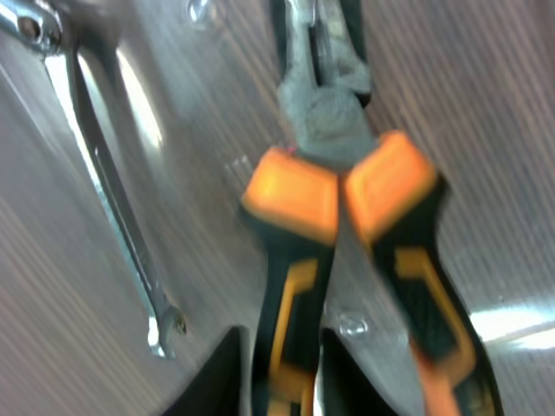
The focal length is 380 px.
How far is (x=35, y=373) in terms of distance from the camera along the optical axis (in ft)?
0.678

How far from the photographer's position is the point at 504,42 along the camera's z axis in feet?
0.316

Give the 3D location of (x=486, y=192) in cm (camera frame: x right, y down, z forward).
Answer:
(6.3, -0.5, 11.2)

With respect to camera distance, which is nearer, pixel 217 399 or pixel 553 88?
pixel 217 399

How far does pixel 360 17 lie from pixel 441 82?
0.029m

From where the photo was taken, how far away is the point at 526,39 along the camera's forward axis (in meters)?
0.095

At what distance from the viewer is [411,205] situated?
9.0 centimetres

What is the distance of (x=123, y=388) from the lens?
0.631ft

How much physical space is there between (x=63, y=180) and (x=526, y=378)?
7.54 inches

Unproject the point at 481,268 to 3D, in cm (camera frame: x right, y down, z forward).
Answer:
(6.7, 2.0, 12.2)

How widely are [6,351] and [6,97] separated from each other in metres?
0.144

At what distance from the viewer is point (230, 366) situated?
70 millimetres

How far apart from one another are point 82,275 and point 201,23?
0.121 m

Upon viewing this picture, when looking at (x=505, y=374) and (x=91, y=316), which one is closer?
(x=505, y=374)

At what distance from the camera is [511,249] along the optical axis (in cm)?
11.7

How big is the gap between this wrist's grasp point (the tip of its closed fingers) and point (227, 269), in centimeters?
5.7

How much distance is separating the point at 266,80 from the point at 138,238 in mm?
80

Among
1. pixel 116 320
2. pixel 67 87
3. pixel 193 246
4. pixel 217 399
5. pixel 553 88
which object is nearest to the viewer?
pixel 217 399

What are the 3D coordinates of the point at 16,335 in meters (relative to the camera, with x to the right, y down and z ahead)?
(-0.137, 0.067, 0.198)

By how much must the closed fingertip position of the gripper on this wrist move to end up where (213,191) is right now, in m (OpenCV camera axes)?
(-0.024, -0.041, 0.041)

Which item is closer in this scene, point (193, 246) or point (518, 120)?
point (518, 120)

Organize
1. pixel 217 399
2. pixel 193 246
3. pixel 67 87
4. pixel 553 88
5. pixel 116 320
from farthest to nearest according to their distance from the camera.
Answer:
pixel 116 320 > pixel 193 246 > pixel 67 87 > pixel 553 88 > pixel 217 399

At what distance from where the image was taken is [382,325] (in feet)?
0.457

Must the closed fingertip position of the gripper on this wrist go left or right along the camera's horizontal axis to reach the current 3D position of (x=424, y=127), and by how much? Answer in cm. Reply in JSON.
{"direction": "right", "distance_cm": 4.2}

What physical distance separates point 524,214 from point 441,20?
6.2cm

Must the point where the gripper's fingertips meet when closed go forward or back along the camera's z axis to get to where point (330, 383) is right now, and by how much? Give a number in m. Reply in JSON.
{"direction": "back", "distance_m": 0.026}

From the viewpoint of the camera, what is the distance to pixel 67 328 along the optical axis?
7.30 inches
